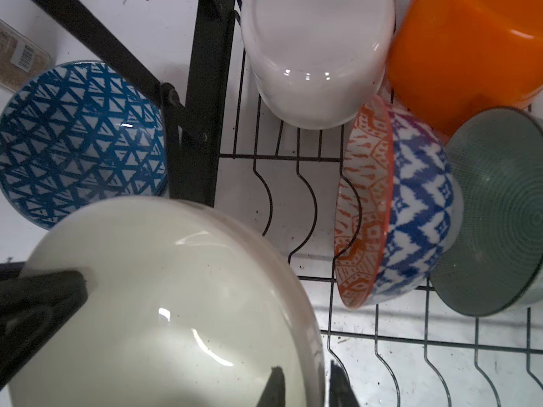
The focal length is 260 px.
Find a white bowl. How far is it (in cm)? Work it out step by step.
Pixel: (316, 44)
Endpoints: (250, 64), (384, 64)
Apparent size = 384 − 250 = 134 px
Actual size ≈ 8.8 cm
Depth = focal length × actual size / apparent size = 260 × 8.8 / 134 = 17.1 cm
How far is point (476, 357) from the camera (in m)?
0.190
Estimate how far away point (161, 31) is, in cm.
26.3
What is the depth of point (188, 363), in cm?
13.4
